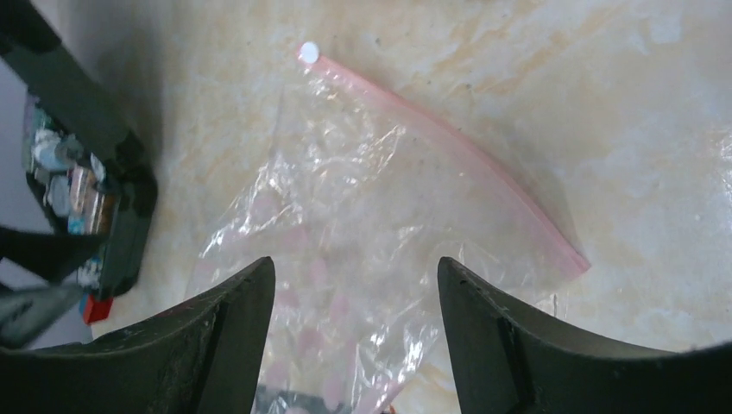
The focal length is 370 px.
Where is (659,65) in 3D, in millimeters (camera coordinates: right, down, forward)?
(153, -75, 193)

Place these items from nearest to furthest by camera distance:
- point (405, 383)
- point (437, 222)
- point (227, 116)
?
point (437, 222) < point (405, 383) < point (227, 116)

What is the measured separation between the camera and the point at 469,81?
25.1 cm

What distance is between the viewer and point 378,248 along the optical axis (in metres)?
0.31

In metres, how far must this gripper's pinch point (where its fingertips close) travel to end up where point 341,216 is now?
0.18

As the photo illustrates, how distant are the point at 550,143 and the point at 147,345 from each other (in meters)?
0.23

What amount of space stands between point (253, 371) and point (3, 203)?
0.84m

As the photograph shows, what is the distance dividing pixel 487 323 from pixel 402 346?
23.1cm

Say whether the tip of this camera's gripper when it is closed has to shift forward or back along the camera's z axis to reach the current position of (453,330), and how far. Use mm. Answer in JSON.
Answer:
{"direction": "back", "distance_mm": 26}

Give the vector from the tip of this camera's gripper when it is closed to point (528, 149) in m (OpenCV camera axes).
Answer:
(0.106, -0.058, 0.085)

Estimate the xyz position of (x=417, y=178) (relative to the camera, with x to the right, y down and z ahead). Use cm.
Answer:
(3.8, -2.3, 28.1)

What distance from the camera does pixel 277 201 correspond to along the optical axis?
37.2cm

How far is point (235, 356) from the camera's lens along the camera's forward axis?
9.9 cm

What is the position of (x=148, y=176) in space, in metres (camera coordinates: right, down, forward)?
(-0.293, -0.045, 0.499)

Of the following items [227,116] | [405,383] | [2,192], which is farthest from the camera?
[2,192]

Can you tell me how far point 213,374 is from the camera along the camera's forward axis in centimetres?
8.4

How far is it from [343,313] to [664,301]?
23.4 centimetres

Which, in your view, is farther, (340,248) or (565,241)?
(340,248)

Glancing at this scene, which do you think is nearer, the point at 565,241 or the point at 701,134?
the point at 701,134

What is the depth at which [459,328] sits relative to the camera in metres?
0.12

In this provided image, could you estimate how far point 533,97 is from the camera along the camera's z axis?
0.23 metres

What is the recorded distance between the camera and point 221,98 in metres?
0.41

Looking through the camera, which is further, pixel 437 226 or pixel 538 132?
pixel 437 226

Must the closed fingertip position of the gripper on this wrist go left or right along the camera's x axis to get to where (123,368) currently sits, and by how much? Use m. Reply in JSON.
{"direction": "left", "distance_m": 0.030}

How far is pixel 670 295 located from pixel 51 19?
0.94 metres

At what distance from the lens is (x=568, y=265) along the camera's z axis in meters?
0.23

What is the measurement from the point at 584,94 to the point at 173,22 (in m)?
0.45
